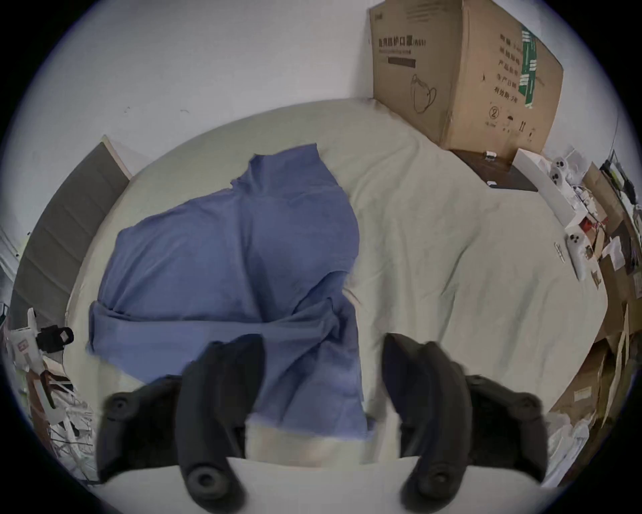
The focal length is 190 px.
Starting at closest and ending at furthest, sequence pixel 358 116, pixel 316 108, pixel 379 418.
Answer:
pixel 379 418, pixel 358 116, pixel 316 108

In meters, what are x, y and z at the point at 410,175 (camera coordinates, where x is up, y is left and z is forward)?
(0.153, -0.169, 0.312)

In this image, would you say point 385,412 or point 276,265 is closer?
point 385,412

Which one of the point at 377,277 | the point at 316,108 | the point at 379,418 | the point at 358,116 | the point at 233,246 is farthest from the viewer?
the point at 316,108

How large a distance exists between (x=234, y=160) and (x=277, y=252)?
0.364 meters

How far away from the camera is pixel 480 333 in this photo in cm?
16.0

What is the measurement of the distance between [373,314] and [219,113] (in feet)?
3.494

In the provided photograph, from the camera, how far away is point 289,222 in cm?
27.0

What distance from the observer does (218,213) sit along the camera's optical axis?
318 millimetres

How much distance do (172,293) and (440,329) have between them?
1.238ft

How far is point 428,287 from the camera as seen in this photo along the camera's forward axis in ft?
0.664

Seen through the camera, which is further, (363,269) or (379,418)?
(363,269)

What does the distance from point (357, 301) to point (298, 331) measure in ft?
0.240

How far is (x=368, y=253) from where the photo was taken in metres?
0.236

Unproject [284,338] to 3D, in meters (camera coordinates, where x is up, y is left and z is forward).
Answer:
(-0.083, 0.037, 0.181)

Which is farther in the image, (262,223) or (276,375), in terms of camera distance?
(262,223)

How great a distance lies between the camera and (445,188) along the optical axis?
28.8 centimetres

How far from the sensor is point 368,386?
157 mm

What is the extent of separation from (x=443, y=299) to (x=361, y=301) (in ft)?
0.329

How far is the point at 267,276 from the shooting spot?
229 mm

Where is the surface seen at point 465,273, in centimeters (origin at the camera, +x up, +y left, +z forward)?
(-2.1, -19.0, 20.3)

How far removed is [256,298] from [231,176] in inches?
12.61

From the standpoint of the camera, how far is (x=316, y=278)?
8.61 inches
